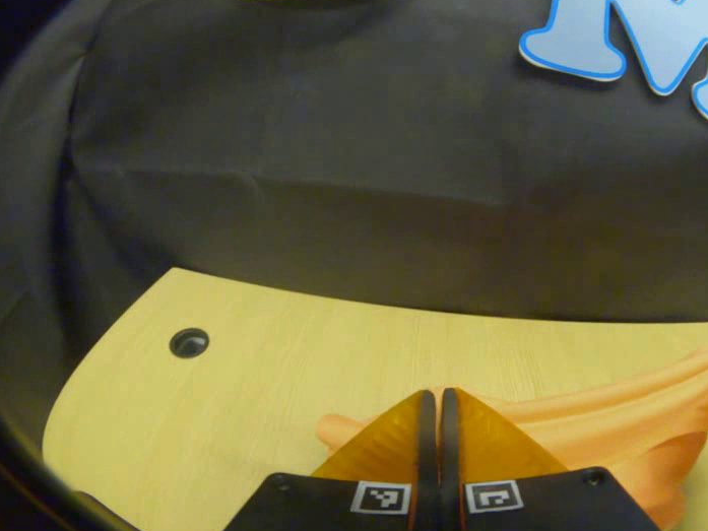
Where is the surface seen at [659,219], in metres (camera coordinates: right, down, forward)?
(0.396, -0.066, 0.282)

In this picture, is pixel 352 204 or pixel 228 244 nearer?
pixel 352 204

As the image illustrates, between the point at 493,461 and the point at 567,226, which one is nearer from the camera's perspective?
the point at 493,461

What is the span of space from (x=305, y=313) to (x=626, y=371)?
458 mm

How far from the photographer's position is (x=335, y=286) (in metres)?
0.457

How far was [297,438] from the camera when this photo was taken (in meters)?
0.277

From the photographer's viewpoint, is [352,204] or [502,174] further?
[352,204]

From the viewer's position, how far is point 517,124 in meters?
0.288

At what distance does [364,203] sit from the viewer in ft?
1.242

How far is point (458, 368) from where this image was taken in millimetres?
354

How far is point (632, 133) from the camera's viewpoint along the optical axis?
0.242 metres

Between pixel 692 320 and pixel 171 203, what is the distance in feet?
3.139

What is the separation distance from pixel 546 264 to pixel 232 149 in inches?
17.69

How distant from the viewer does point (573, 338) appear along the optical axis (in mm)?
375

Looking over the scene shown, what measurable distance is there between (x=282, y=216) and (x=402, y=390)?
281mm

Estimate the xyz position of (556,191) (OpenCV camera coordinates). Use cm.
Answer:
(22.6, -9.7, 30.7)

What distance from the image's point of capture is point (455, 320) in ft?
1.402

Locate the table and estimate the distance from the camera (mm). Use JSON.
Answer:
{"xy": [223, 407], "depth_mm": 303}
